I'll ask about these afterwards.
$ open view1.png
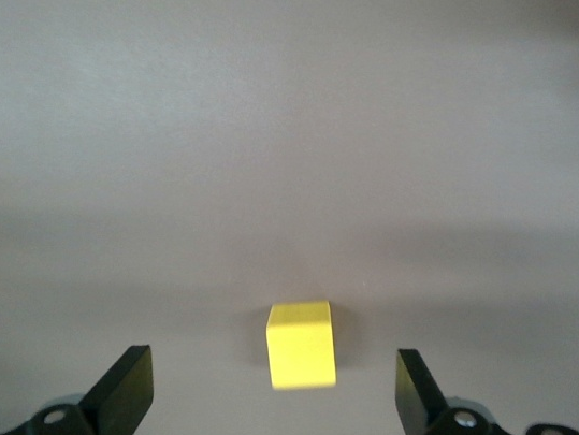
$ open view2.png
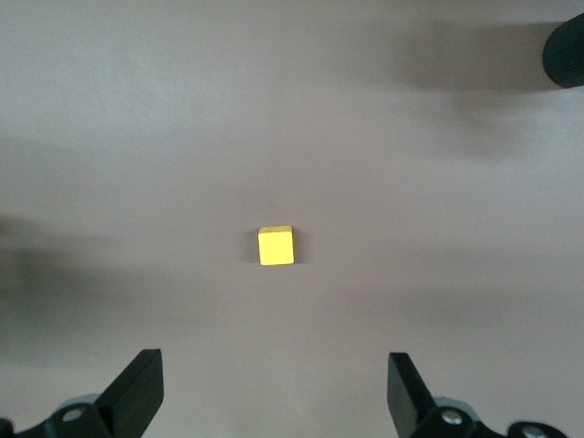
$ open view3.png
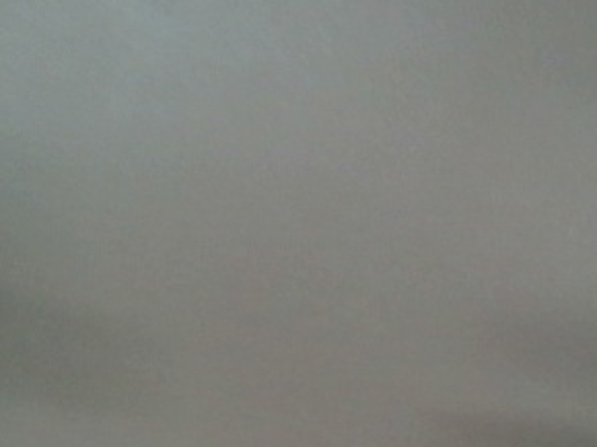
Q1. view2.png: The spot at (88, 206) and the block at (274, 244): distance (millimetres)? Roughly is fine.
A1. roughly 312 mm

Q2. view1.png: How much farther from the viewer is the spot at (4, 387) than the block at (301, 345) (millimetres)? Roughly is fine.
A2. roughly 98 mm

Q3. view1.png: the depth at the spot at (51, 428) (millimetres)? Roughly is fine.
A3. roughly 104 mm

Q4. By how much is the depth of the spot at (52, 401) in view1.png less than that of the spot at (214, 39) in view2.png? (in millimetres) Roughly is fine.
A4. 169 mm

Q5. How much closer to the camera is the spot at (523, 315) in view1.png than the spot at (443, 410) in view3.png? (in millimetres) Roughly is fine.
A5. 86 mm

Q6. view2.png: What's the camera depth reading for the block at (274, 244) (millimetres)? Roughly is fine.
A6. roughly 561 mm

